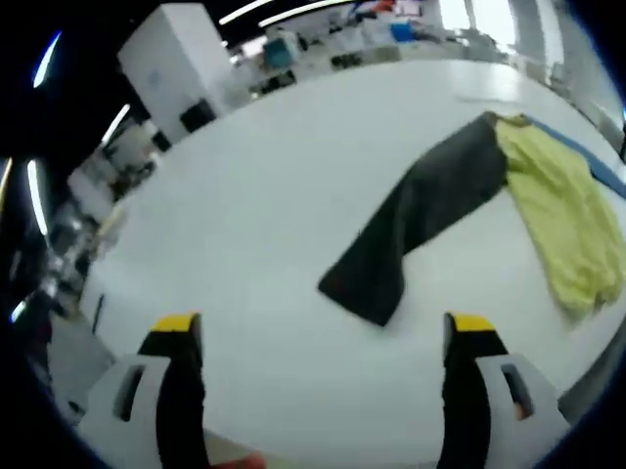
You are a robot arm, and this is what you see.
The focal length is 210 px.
(1) distance camera the point at column 279, row 329
I need it in cm. Answer in JSON.
Solution: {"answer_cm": 18.8}
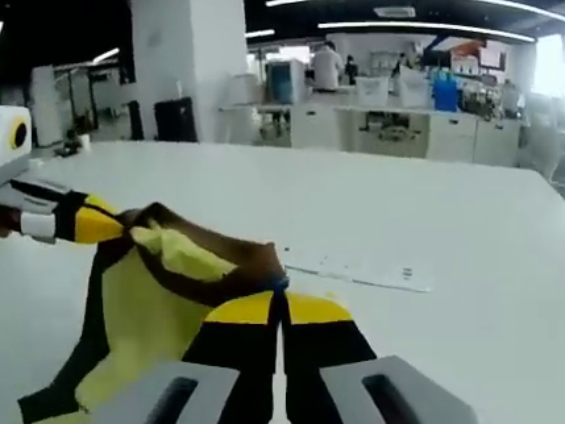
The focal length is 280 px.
(2) distance camera the point at column 212, row 69
I need it in cm. Answer in JSON.
Solution: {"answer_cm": 264.8}
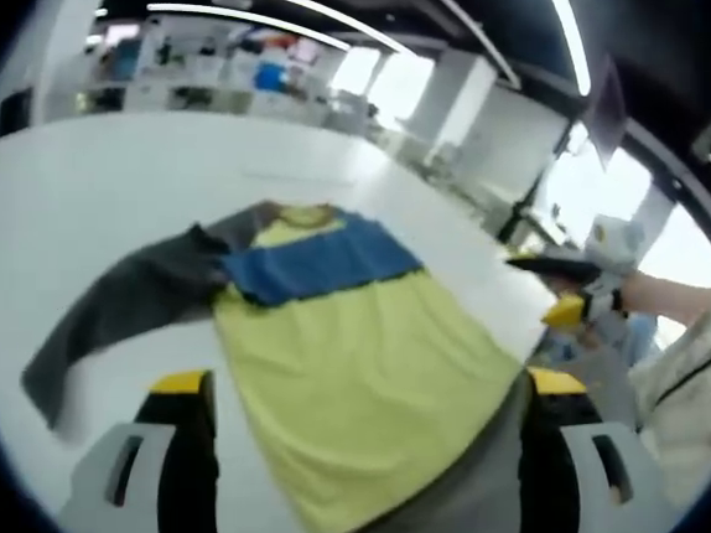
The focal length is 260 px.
(3) distance camera the point at column 465, row 466
I need it in cm. Answer in JSON.
Solution: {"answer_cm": 19.7}
